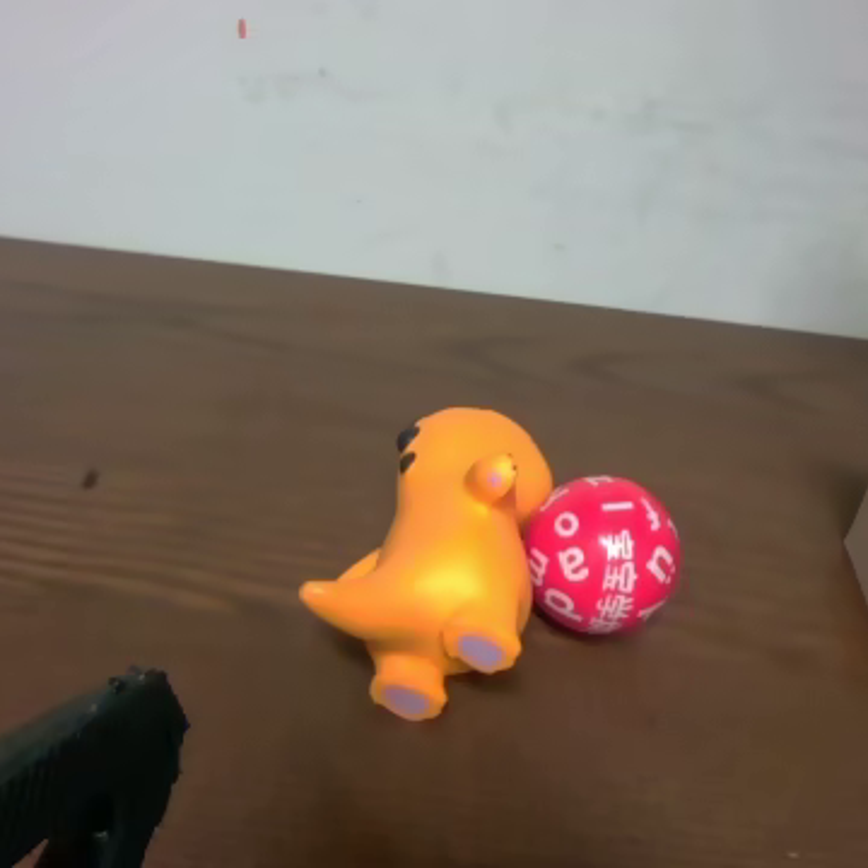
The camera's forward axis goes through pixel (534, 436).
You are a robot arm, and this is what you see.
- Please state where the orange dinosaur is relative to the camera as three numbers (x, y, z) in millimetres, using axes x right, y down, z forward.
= -35, 52, 253
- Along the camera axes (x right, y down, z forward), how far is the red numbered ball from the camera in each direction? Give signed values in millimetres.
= 24, 39, 291
